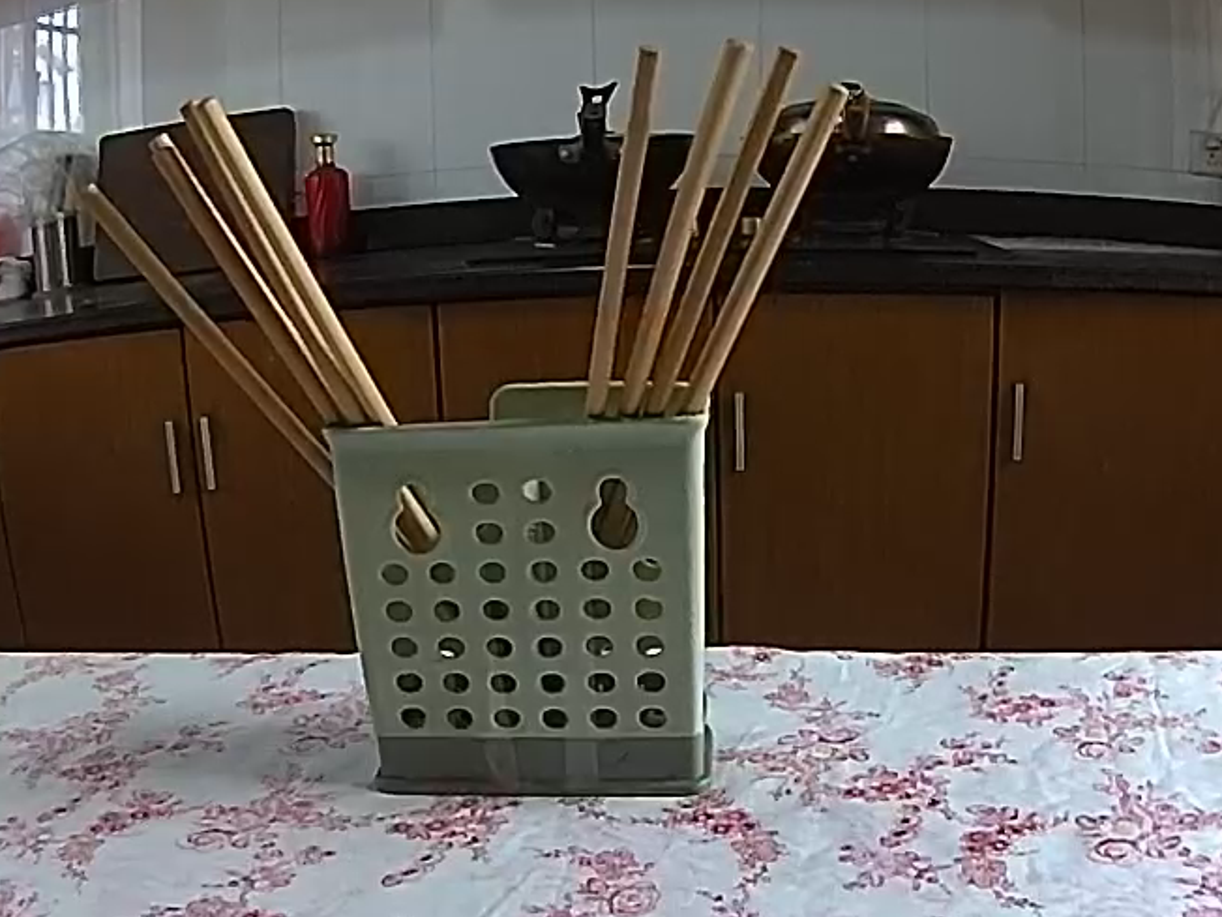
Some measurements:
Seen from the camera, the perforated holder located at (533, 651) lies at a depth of 0.40 meters.
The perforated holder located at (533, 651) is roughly 0.12 meters across.
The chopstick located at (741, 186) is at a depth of 0.32 meters.
